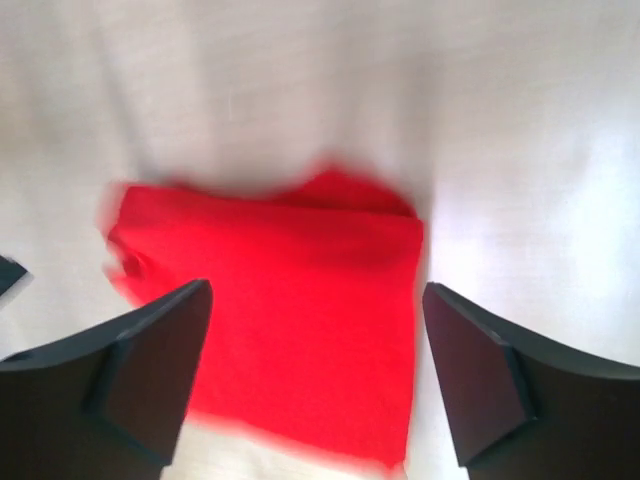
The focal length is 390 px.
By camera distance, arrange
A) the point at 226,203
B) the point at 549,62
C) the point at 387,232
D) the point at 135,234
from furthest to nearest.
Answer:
the point at 135,234 → the point at 226,203 → the point at 387,232 → the point at 549,62

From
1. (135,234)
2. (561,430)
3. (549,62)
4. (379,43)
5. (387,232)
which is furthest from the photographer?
(135,234)

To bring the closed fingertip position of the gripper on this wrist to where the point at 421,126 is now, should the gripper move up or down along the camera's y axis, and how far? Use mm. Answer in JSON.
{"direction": "up", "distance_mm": 85}

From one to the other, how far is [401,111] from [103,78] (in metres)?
0.232

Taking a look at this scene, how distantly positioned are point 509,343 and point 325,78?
20.3 cm

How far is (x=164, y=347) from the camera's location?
0.355 feet

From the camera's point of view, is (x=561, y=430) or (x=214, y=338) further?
(x=214, y=338)

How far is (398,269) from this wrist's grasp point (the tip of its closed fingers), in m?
0.118

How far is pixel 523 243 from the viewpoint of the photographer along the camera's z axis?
23.7 cm

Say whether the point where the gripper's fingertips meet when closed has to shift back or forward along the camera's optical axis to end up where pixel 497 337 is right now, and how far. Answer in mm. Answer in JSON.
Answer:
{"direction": "back", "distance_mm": 59}

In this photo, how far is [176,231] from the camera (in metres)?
0.299

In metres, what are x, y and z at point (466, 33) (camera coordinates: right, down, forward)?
(0.078, -0.111, 0.208)

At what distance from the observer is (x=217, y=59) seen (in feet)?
0.862

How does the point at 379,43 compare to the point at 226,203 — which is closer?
the point at 379,43

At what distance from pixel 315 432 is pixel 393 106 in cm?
25.3

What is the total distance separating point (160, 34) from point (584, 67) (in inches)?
10.34

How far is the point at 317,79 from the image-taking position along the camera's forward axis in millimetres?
244

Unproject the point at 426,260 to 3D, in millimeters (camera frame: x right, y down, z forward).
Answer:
(70, 14, 262)

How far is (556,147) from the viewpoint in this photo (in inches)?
8.36

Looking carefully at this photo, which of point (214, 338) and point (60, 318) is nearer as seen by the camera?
point (214, 338)

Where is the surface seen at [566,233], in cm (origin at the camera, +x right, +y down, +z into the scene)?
(14.3, -0.4, 22.6)

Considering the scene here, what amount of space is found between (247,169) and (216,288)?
0.315 feet

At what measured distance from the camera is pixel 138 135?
0.308 m

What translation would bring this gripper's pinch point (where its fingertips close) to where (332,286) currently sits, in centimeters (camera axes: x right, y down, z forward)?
(1.0, 1.4, 12.0)

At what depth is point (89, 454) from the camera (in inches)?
2.99

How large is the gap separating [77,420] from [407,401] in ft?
0.838

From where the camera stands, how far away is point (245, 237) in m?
0.281
